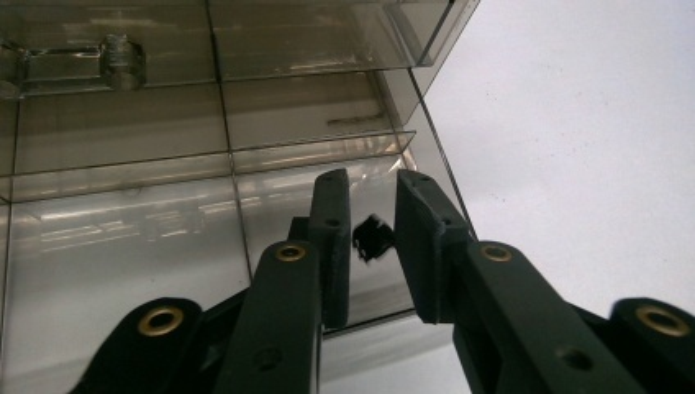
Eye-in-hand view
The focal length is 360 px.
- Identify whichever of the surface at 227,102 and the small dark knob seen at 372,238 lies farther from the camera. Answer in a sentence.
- The farther one is the surface at 227,102.
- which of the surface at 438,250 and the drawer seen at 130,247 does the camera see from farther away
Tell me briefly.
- Probably the drawer seen at 130,247.
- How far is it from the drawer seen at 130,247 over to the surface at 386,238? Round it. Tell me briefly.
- ~0.09 m
